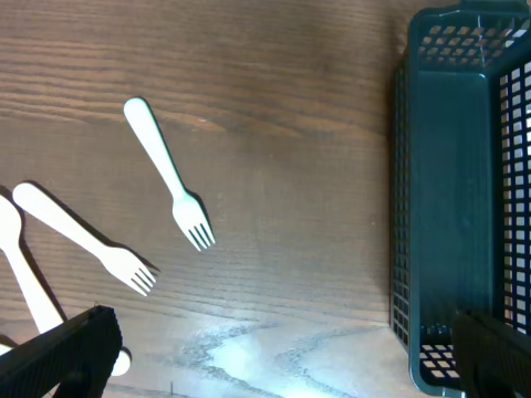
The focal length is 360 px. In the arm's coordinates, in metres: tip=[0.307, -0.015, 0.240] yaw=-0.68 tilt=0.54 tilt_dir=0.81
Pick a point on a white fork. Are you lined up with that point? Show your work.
White fork: pixel (188, 215)
Where the gripper would land: (266, 256)
Offset right in the image ≈ -0.075 m
Offset up in the image ≈ 0.038 m
Image right, in the arm's axes = (cos(yaw), sin(yaw)) = (cos(-0.68), sin(-0.68)) = (0.778, -0.629)
Image up, in the arm's axes = (-sin(yaw), cos(yaw)) = (0.629, 0.778)
Move = offset right · image right + offset up · image up = -0.075 · (0.778, -0.629) + 0.038 · (0.629, 0.778) = (-0.034, 0.077) m
New position = tip + move = (0.307, -0.015) + (-0.034, 0.077) = (0.273, 0.062) m
Length of the move = √((-0.034)² + 0.077²) = 0.084 m
Lined up (within 0.02 m)? 0.084 ≥ 0.02, so no
